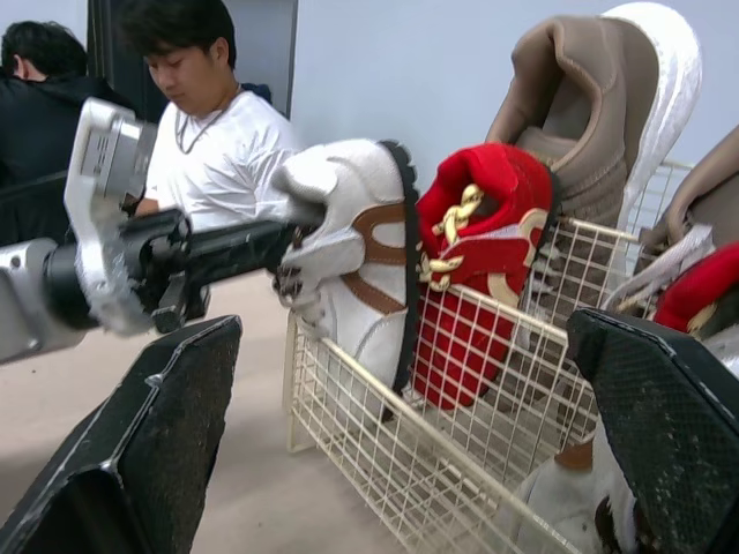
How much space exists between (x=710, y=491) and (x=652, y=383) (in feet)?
0.055

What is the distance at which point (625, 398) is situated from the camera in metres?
0.081

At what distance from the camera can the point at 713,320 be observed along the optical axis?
167 millimetres

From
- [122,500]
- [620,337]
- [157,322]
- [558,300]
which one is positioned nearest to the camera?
[122,500]

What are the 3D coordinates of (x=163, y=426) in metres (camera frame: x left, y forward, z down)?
(0.030, 0.065, 0.021)

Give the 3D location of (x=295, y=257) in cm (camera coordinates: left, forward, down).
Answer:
(3.7, 22.5, -1.2)

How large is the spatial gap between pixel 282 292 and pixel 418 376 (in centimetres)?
10.3

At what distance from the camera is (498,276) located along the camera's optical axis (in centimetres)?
24.2

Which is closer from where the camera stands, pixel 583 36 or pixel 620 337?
pixel 620 337

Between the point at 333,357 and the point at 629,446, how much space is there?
0.603 ft

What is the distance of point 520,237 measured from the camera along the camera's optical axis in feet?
0.760

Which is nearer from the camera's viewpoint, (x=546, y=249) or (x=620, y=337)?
(x=620, y=337)

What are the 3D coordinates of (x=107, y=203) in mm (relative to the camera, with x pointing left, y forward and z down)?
(129, 221, -39)

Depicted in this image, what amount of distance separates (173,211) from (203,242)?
2.2 centimetres

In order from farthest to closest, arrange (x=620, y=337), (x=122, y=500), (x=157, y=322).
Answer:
(x=157, y=322)
(x=620, y=337)
(x=122, y=500)

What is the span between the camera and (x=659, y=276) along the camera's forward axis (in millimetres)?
204

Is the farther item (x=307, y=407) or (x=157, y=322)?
(x=307, y=407)

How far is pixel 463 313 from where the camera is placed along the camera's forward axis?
249mm

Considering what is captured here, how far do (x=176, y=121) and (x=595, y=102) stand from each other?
1.089 m

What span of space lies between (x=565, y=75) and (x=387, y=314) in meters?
0.181

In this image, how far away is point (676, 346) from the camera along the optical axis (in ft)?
0.234

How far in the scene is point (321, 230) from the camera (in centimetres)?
22.3

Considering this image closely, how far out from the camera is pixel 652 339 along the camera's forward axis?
0.075m
